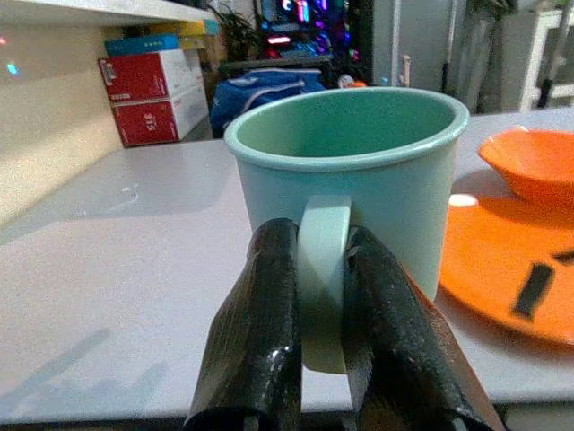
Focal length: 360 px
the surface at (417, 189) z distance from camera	99 millimetres
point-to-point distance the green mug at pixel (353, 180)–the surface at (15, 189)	662 millimetres
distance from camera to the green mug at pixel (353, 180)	90 millimetres
